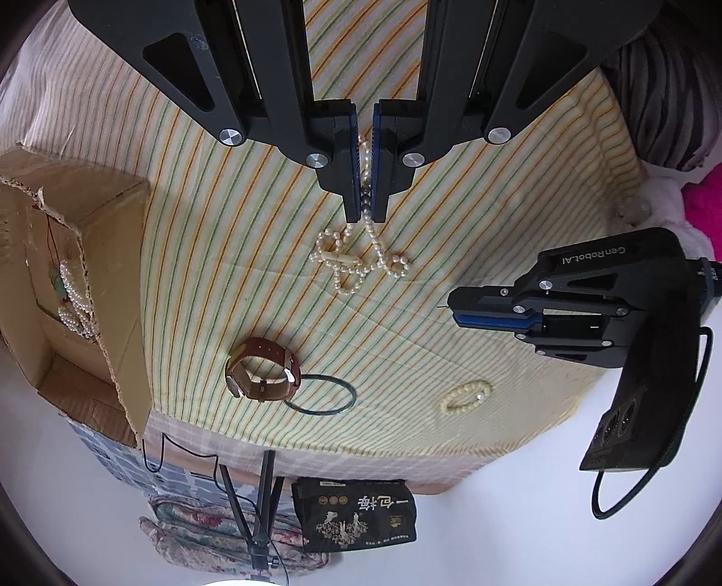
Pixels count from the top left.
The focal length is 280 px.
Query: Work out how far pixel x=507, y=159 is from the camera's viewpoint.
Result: 13.5 cm
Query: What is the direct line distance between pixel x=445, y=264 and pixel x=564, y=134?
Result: 12.3 cm
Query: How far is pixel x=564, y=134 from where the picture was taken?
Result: 12.5 cm
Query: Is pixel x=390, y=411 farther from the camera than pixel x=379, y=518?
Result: no
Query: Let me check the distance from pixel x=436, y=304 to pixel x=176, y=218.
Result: 17.5 cm
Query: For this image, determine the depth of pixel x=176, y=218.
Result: 12.6 cm
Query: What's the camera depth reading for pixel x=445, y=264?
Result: 17.0 cm
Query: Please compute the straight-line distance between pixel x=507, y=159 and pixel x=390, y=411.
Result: 24.9 cm
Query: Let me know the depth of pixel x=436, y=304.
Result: 18.8 cm
